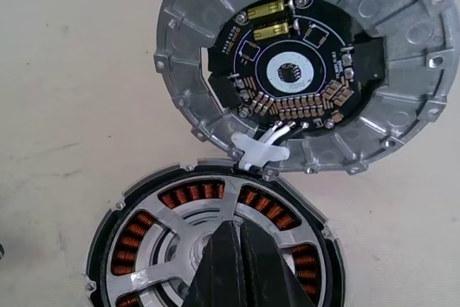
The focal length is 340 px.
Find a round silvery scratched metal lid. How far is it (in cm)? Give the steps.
Pixel: (346, 58)
Edges: (162, 74), (455, 74)
Size in pixels = 455 - 162 = 293 px
Physical size ~ 8.7 cm
Distance = focal length * physical size / size in pixels = 340 * 8.7 / 293 = 10.1 cm
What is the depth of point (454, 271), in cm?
15.3
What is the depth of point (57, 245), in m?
0.15
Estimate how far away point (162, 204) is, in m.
0.13
